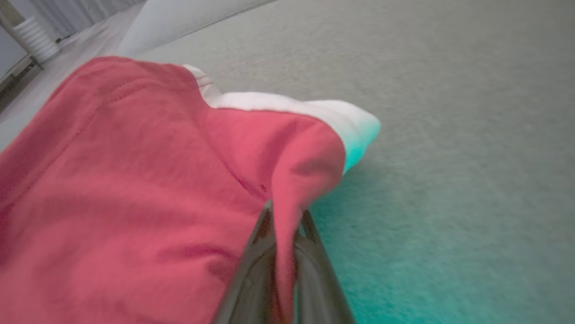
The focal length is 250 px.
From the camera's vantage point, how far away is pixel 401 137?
0.415 feet

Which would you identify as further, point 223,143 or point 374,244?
point 223,143

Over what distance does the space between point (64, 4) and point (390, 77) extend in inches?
165.88

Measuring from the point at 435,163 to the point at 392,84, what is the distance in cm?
6.0

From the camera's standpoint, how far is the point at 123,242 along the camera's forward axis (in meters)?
0.093

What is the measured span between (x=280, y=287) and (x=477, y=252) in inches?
2.83

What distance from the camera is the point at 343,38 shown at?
199 millimetres

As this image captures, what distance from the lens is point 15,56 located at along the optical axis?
2110 mm

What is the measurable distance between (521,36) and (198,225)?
21.0cm

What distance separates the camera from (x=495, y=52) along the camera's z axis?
0.150 m

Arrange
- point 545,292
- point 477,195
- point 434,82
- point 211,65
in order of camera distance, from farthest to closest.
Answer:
point 211,65, point 434,82, point 477,195, point 545,292

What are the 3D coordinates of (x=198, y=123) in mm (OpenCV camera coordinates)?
(-47, -20, 134)

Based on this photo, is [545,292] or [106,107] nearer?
[545,292]

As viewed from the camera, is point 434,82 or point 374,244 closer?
point 374,244

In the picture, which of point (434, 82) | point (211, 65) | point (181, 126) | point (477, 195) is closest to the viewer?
point (477, 195)

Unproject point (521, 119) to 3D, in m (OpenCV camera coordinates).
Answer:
(0.107, -0.020, 0.116)

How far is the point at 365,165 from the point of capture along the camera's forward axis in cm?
12.2

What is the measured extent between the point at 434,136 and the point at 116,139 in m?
0.148

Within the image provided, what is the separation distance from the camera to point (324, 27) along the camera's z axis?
221 mm

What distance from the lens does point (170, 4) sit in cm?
56.7

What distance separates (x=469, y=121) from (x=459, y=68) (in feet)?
0.143

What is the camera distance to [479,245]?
3.46 inches

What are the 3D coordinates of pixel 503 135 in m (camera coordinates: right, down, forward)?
(0.096, -0.012, 0.113)
